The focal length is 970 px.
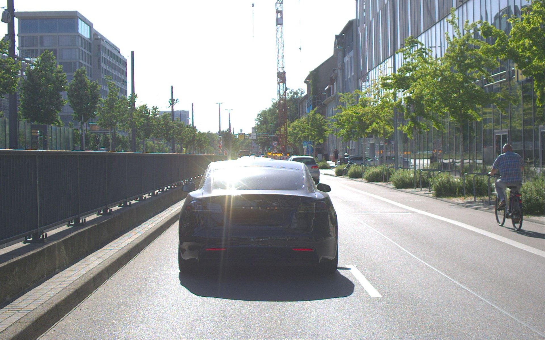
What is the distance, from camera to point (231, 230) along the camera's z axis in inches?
426

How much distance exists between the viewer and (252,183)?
11.1 meters

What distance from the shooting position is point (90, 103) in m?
53.9

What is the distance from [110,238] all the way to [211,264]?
351cm

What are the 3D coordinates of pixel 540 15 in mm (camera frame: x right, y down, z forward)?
(6840, -3811, 24710)

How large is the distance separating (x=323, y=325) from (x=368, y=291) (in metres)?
2.39

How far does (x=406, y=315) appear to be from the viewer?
29.4 ft

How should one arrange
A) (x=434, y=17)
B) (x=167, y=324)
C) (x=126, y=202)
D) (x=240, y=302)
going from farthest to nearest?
1. (x=434, y=17)
2. (x=126, y=202)
3. (x=240, y=302)
4. (x=167, y=324)

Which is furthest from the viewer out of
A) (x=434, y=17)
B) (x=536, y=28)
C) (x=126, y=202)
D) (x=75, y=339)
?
(x=434, y=17)

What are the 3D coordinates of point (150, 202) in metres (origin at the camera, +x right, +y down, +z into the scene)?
(-2.37, 0.71, 19.14)

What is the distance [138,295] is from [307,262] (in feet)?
6.51

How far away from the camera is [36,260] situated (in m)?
9.54

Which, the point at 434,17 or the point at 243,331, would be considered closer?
the point at 243,331

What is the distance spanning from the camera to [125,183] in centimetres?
1710

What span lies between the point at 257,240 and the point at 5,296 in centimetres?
306

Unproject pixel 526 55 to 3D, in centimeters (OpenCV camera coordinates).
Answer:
(662, -286, 2521)

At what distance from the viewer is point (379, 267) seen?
1298 cm

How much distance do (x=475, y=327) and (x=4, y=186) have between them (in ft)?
14.8

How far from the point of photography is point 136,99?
7401cm

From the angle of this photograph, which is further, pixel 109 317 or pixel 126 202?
pixel 126 202

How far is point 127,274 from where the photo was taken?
1187cm

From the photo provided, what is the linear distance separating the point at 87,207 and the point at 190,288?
10.5ft

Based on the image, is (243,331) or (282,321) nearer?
(243,331)
